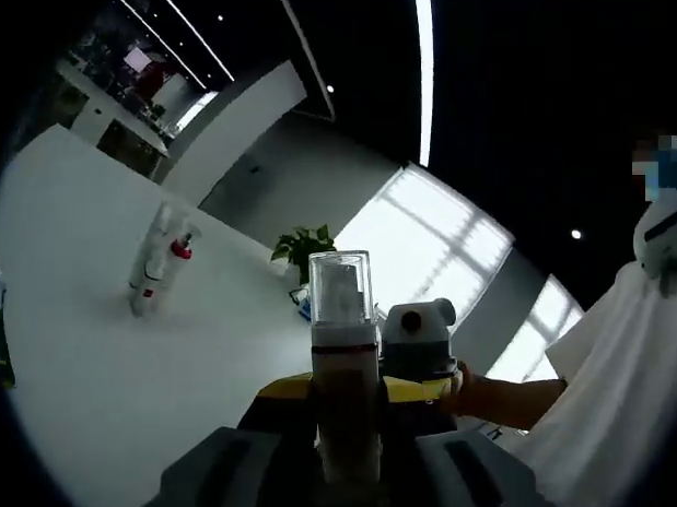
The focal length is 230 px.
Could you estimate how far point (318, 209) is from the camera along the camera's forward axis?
292.4 cm

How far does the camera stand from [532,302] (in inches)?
83.69

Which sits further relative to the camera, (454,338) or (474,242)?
(474,242)

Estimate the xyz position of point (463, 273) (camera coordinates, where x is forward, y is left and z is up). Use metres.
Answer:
(2.428, -1.462, -0.219)

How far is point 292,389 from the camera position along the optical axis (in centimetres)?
8.7

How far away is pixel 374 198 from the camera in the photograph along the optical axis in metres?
2.839

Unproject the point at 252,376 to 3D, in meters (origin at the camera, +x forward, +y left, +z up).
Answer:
(0.374, 0.167, -0.231)

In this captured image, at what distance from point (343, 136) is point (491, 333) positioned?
336.0cm

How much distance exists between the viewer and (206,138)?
2.076 metres

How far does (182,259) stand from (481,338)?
9.322 feet

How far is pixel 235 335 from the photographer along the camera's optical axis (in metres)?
0.455

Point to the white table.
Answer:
(116,387)

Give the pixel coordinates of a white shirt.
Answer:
(618,397)

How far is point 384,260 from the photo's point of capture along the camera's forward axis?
105.22 inches

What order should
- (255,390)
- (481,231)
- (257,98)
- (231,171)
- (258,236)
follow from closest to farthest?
(255,390) < (257,98) < (481,231) < (258,236) < (231,171)

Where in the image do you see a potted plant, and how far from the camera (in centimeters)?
[303,251], 116.9 centimeters

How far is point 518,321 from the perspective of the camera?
2111 millimetres

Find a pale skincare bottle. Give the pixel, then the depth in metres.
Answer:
(345, 370), 0.090 metres

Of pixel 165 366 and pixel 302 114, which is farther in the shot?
pixel 302 114

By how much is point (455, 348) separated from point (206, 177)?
3.597 m

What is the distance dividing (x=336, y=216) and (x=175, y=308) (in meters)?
2.578
